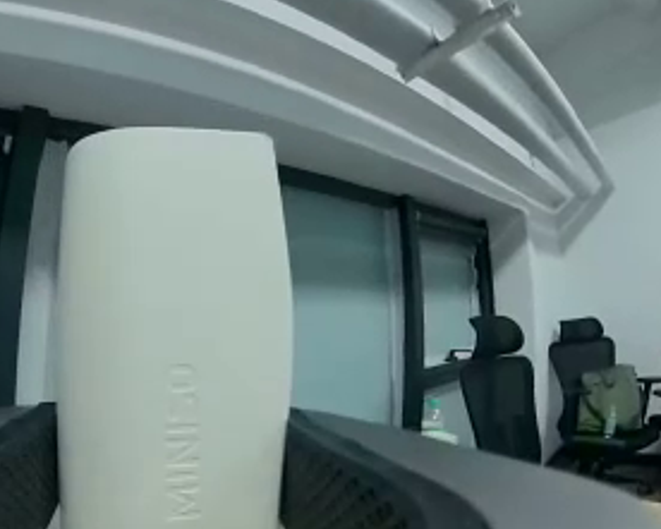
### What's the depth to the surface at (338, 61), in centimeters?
Approx. 110.9 cm

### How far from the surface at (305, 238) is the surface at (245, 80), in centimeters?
Approx. 68.3 cm

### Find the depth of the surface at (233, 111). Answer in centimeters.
Approx. 93.6 cm

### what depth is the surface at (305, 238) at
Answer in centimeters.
Approx. 146.7 cm

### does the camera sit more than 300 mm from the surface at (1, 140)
Yes

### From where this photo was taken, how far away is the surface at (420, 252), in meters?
Approx. 1.837 m

